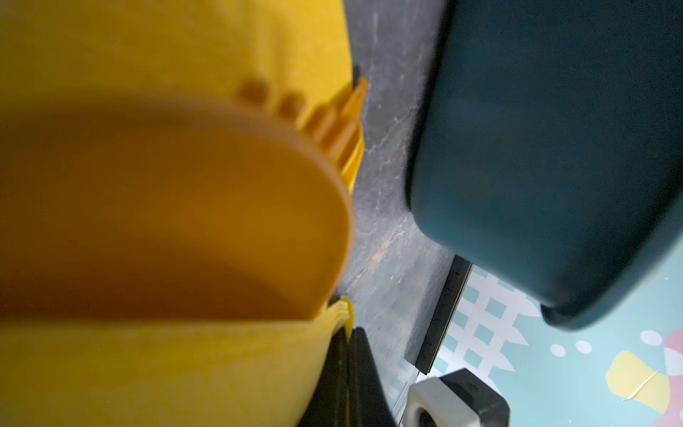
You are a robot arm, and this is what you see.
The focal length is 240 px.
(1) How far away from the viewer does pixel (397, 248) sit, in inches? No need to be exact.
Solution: 5 in
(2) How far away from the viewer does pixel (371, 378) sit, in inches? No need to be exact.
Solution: 3 in
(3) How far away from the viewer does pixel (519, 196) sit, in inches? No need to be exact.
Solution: 3 in
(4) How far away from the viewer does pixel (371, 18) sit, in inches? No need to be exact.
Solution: 2 in
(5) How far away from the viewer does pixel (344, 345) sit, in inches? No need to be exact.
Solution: 3 in
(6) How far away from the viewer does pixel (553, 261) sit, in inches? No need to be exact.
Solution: 3 in
